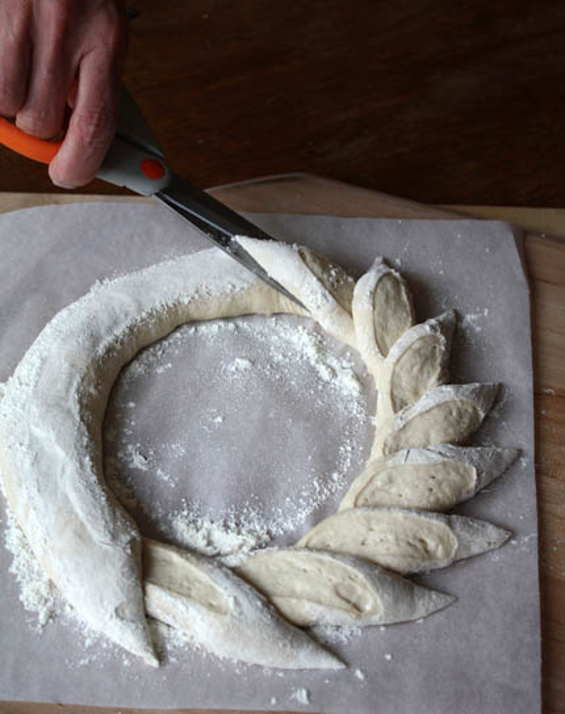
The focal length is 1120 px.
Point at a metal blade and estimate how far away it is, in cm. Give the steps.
Location: (218, 226)
Edge pixels: (170, 184), (305, 307)
Size in the image = √((305 - 170)² + (307 - 184)²) = 183 px
Real size ≈ 9.3 cm
Distance from the camera = focal length · real size / size in the image = 1120 · 9.3 / 183 = 56.9 cm
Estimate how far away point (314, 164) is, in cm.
70.8
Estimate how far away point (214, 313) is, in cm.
57.3
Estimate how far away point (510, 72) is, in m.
0.76
